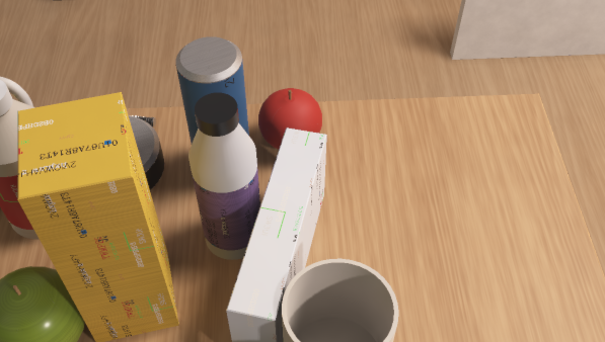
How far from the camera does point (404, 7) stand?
6.762 feet

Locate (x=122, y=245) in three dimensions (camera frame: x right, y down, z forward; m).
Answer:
(-0.117, 0.048, 0.440)

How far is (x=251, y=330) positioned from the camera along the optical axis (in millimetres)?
474

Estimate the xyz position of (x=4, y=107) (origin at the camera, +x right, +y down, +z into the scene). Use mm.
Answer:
(-220, -47, 499)

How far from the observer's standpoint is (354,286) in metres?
0.499

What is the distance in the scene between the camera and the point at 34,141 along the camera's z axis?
409 mm

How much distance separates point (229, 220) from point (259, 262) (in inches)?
2.53

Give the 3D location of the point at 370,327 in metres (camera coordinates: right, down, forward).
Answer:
(0.052, 0.120, 0.526)

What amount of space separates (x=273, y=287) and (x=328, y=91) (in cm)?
140.6

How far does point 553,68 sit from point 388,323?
5.215 ft

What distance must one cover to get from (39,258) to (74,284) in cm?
13.9

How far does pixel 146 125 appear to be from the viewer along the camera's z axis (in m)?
0.629

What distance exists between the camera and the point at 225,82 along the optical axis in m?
0.535

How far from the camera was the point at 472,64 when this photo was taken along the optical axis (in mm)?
1906

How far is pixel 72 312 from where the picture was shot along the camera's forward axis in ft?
1.617

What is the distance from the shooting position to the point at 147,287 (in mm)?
486
